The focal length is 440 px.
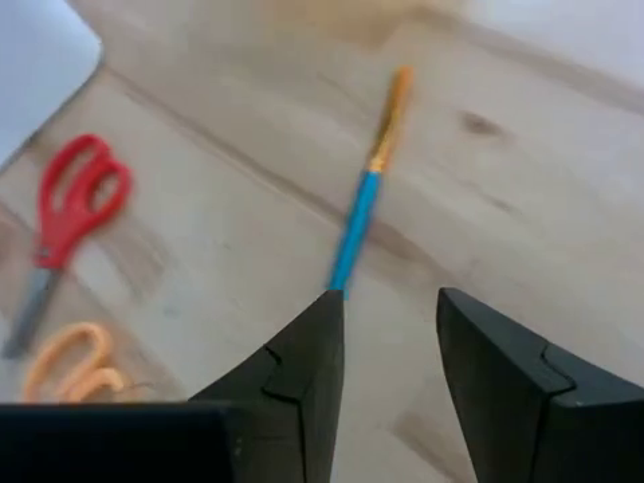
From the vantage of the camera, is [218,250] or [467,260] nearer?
[467,260]

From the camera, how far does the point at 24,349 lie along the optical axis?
0.23 meters

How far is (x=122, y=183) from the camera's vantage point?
243mm

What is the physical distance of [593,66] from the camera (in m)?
0.18

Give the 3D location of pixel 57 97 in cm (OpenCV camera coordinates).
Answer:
(-16.0, -8.8, 27.6)

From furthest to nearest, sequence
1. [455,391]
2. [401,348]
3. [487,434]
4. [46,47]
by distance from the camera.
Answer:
[46,47] → [401,348] → [455,391] → [487,434]

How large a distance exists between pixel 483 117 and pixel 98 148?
0.21 meters

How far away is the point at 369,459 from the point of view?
164 millimetres

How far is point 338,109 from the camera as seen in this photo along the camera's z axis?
219mm

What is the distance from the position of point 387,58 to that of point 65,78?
0.638 ft

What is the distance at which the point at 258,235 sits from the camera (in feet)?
0.69

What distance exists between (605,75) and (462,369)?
16.2cm

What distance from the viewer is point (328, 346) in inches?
3.09

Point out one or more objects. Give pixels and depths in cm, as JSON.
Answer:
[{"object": "wooden table", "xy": [628, 201], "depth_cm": 16.2}, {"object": "thin paintbrush", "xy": [366, 201], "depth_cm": 19.4}]

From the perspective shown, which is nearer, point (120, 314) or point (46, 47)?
point (120, 314)

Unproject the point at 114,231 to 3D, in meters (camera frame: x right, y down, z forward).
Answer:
(-0.109, -0.005, 0.239)

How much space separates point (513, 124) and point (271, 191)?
0.12 m

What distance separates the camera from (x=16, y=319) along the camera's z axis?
0.24m
